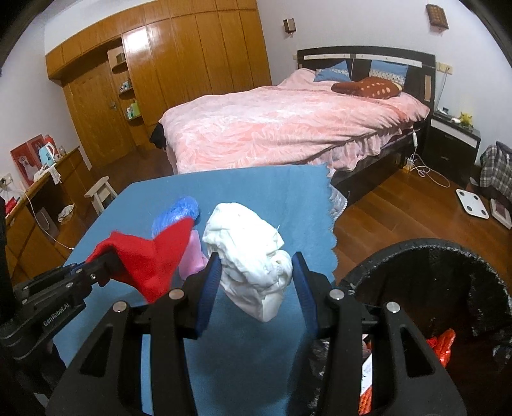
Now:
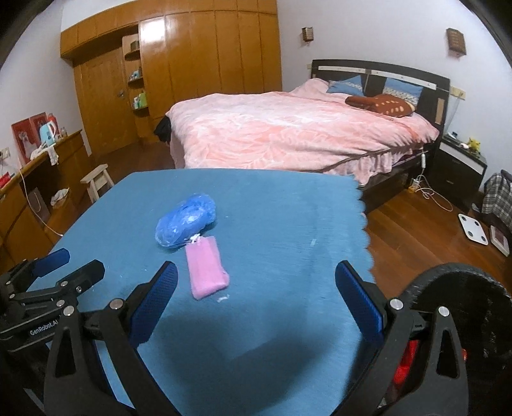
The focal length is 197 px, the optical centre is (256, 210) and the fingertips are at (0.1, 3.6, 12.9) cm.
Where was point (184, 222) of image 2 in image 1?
[172, 221]
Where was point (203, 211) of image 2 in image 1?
[187, 210]
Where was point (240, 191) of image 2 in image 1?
[221, 189]
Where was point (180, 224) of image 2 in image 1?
[169, 223]
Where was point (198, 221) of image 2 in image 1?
[183, 219]
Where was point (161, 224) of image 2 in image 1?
[155, 224]
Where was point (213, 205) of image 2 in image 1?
[195, 205]
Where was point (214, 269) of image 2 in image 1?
[196, 260]
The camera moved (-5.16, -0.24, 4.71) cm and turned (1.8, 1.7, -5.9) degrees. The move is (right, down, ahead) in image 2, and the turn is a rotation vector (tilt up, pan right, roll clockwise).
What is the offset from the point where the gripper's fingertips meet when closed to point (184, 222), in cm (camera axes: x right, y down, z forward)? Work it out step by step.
Match in image 1: (172, 221)
Lens distortion: too large to triangulate
Depth by eye: about 24.1 cm
Right of the camera: about -9.3 cm
Down from the camera: about 1.6 cm
From the fingertips = (right, down, depth) - fingertips = (-9.3, 1.6, 24.1) - (0.1, 3.6, 12.9) = (-9.4, -2.0, 11.2) cm
Between the fingers? no
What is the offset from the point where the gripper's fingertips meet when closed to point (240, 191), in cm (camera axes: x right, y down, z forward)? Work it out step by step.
Match in image 1: (221, 189)
Lens distortion: small
Without the rotation = (221, 189) rotated by (-1.8, -1.7, 5.9) degrees = (217, 191)
Parallax in x = 217 - 240 = -23 px
Pixels from centre = 217 - 256 = -39 px
Depth = (focal length * move right - pixels from centre * move ahead) / parallax = (197 * (-5.16) - (-39) * 4.71) / (-23) = (-1016.52 - (-183.69)) / (-23) = -832.83 / (-23) = 36.2 cm
Right of the camera: about -3.1 cm
Down from the camera: about -3.5 cm
From the fingertips = (right, down, depth) - fingertips = (-3.1, -3.5, 36.2) - (0.1, 3.6, 12.9) = (-3.2, -7.1, 23.3) cm
Between the fingers? no
